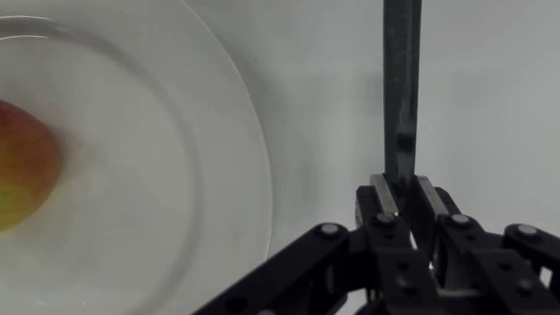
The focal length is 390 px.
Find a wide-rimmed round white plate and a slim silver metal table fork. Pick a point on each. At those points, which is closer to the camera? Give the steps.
Wide-rimmed round white plate: pixel (230, 138), depth ≈ 19.5 cm
Slim silver metal table fork: pixel (402, 53), depth ≈ 15.8 cm
Compare the depths: 15.8 < 19.5
Closer to the camera: slim silver metal table fork
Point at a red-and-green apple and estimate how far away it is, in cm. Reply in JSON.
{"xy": [5, 166], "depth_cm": 16.3}
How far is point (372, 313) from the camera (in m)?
0.084
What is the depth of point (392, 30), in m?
0.159
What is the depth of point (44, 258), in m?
0.217
